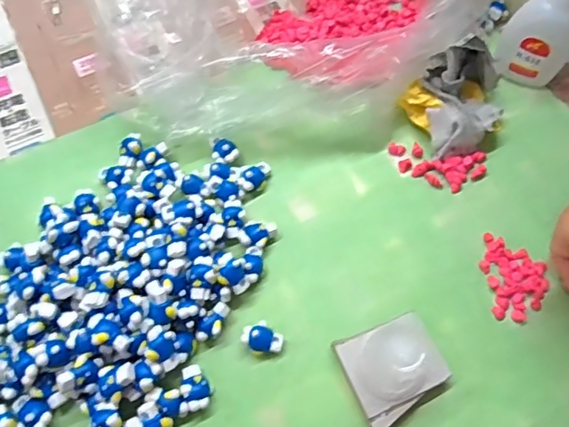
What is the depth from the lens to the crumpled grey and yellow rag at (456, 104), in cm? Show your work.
Edges: (403, 112), (492, 56)
Actual size across the view ~ 6.8 cm
Size in the image = sqrt((492 - 403)**2 + (112 - 56)**2) = 105 px
Focal length ~ 530 px
Distance = focal length * actual size / size in the image = 530 * 6.8 / 105 = 34.3 cm
